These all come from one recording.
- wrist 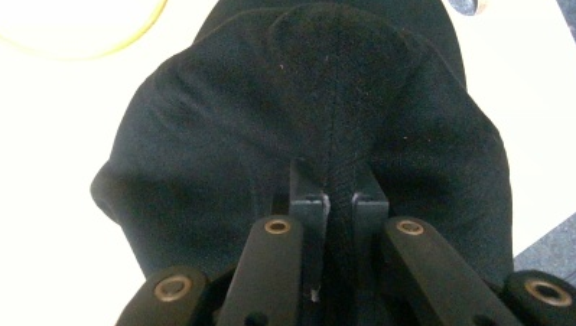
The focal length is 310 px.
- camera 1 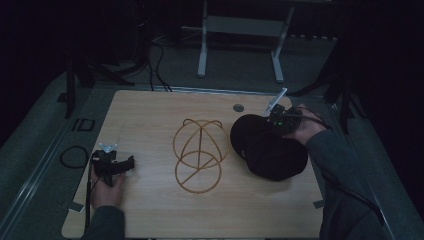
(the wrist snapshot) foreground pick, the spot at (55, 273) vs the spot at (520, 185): The spot at (55, 273).
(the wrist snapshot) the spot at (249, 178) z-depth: 15.7 centimetres.
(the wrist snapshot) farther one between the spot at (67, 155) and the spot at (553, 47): The spot at (553, 47).
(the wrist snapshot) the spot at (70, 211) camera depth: 24.8 centimetres.
